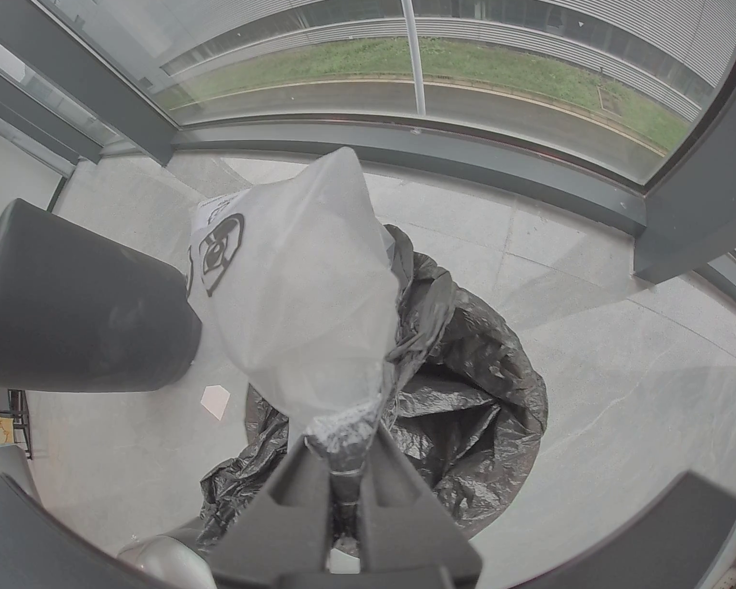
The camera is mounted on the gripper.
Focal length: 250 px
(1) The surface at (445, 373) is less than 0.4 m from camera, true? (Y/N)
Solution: Y
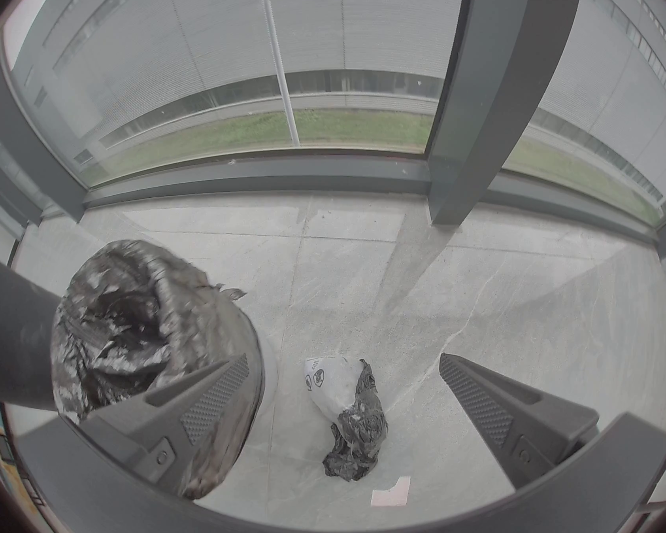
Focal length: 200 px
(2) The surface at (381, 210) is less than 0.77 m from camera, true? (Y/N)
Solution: Y
